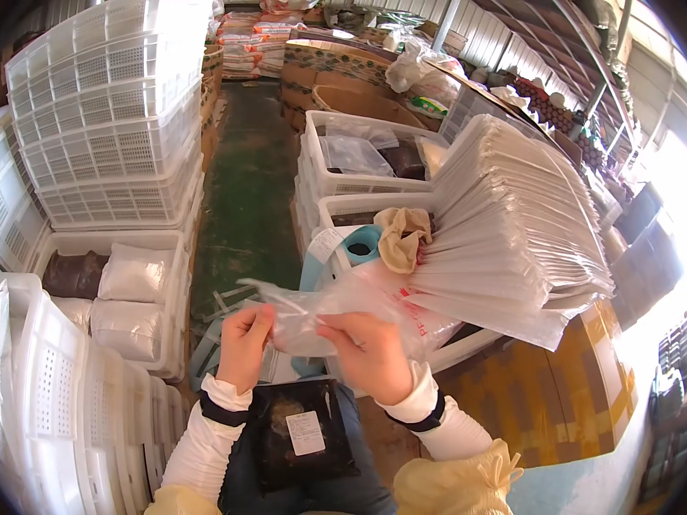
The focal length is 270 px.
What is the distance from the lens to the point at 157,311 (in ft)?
1.85

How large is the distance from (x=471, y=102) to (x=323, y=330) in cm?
115.7

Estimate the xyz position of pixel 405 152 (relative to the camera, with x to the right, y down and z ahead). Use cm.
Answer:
(20.6, -34.7, 81.2)

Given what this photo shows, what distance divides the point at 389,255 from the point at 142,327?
0.61 meters

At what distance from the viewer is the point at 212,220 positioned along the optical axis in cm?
115.4

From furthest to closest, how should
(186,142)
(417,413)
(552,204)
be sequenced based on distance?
1. (186,142)
2. (552,204)
3. (417,413)

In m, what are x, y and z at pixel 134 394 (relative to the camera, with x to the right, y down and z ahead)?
(-0.332, 0.218, 0.277)

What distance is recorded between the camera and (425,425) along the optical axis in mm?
244

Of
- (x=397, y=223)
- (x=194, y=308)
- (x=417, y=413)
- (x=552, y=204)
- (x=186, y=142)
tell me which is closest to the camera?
(x=417, y=413)

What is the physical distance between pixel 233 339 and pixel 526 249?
0.35 metres

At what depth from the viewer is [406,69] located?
1.22 meters

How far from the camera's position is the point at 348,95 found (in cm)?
132.9

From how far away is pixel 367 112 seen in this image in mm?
1348

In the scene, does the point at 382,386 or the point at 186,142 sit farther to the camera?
the point at 186,142

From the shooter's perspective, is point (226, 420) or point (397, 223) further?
point (397, 223)

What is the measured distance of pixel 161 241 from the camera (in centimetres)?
63.2

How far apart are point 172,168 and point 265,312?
1.835ft

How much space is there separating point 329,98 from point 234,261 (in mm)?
1022

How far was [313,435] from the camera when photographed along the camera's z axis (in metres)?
0.34

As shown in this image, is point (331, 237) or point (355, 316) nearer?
point (355, 316)

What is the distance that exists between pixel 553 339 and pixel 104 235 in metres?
1.10

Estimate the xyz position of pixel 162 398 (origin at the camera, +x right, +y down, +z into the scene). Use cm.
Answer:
(-37.6, 29.5, 39.6)

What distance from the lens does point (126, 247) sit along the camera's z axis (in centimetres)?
59.3
